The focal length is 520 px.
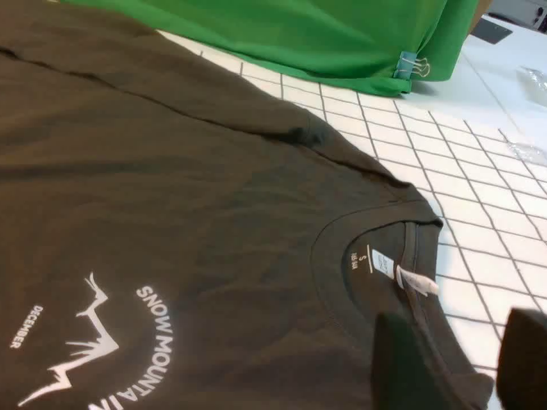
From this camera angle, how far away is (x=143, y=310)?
0.284 metres

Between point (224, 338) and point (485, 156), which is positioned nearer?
point (224, 338)

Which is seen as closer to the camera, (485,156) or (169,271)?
(169,271)

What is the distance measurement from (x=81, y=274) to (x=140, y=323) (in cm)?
4.8

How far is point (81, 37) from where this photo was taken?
0.529 metres

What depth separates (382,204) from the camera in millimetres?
425

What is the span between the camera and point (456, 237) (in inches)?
16.52

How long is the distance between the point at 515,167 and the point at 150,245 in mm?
416

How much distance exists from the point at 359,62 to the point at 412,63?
6.4 centimetres

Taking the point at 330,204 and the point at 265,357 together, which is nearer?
the point at 265,357

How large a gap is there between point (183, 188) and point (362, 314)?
160 millimetres

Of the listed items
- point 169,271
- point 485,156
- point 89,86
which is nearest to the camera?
point 169,271

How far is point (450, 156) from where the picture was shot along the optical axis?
1.771ft

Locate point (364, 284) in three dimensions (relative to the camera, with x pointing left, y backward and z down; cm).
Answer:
(-6.0, -34.1, 5.3)

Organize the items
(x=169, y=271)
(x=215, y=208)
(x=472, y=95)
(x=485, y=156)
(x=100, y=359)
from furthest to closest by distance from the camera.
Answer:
(x=472, y=95) > (x=485, y=156) > (x=215, y=208) > (x=169, y=271) > (x=100, y=359)

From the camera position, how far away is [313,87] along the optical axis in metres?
0.595

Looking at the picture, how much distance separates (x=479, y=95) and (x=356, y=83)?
0.680 feet

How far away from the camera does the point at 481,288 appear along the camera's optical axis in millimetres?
374

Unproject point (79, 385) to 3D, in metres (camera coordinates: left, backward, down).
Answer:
(0.090, -0.238, 0.083)

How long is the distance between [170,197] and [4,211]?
10.6 cm

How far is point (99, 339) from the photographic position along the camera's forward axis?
0.858ft

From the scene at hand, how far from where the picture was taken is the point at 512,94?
0.762m

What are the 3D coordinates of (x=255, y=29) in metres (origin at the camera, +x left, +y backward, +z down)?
(0.021, -0.607, -0.204)
